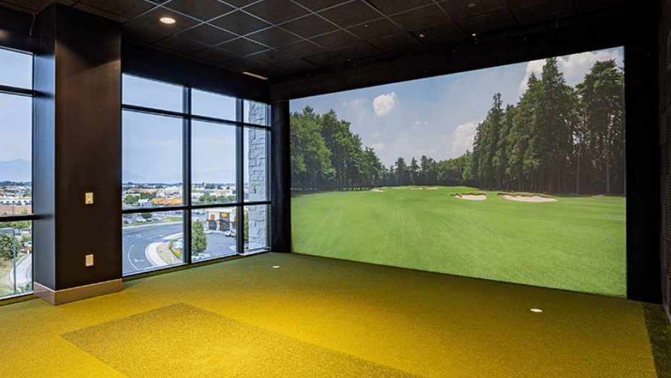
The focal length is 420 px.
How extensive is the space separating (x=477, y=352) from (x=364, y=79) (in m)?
4.44

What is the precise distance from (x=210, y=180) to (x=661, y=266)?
5848 mm

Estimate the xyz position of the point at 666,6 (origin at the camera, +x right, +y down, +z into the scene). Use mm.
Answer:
(2805, -1558, 3724)

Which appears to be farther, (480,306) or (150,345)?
(480,306)

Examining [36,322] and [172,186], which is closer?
[36,322]

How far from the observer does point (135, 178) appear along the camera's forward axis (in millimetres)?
5606

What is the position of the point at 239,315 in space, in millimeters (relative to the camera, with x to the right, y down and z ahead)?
(-946, 1229, 4070)

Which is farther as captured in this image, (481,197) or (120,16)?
(481,197)

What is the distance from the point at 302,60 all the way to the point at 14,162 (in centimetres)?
403

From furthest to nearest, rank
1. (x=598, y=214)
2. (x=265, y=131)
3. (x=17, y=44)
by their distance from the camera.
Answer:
1. (x=265, y=131)
2. (x=598, y=214)
3. (x=17, y=44)

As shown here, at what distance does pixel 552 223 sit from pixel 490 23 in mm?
2564

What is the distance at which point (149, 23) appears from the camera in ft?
15.5

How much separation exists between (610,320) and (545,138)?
236cm

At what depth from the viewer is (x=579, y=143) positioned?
5.28m

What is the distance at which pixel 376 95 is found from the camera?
23.2 ft

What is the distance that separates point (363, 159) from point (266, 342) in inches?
177

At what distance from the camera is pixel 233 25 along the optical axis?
4846 mm

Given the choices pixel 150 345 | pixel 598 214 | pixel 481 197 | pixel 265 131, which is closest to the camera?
pixel 150 345

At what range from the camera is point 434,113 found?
255 inches

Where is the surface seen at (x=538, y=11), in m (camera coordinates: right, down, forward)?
(2.22, -1.95, 4.71)

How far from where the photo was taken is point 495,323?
3.97 m

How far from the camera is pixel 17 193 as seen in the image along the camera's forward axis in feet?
14.8

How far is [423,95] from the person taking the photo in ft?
21.5
